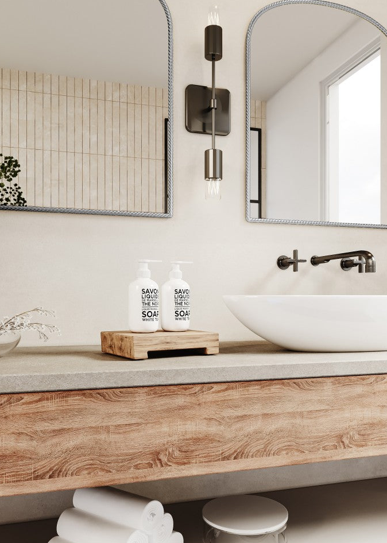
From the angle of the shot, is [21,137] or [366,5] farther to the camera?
[366,5]

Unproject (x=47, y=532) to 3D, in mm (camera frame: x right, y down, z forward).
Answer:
(-382, 686, 1346)

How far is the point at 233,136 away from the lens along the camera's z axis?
1.71 meters

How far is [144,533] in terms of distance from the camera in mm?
1115

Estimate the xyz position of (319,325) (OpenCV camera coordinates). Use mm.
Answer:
(299, 128, 1238)

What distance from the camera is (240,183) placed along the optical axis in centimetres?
171

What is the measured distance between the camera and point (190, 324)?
1630 mm

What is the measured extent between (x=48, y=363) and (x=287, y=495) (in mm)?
945

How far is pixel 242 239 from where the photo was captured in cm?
170

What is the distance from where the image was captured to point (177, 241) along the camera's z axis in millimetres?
1636

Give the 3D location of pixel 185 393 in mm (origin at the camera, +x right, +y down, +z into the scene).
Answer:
(-16, 240, 1018)

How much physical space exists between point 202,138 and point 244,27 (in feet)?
1.30

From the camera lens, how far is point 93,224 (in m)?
1.57

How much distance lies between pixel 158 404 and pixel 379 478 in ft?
3.72

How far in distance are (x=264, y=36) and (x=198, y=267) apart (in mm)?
791

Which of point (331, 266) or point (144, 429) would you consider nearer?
point (144, 429)

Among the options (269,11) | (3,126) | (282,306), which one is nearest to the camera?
(282,306)

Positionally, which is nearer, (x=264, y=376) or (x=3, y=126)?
(x=264, y=376)

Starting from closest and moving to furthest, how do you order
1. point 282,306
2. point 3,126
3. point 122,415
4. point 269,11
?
point 122,415 < point 282,306 < point 3,126 < point 269,11

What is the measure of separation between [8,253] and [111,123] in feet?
1.59

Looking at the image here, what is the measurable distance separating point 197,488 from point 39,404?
2.71 feet

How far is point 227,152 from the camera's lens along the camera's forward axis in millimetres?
1708

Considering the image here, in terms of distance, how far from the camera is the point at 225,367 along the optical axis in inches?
41.3
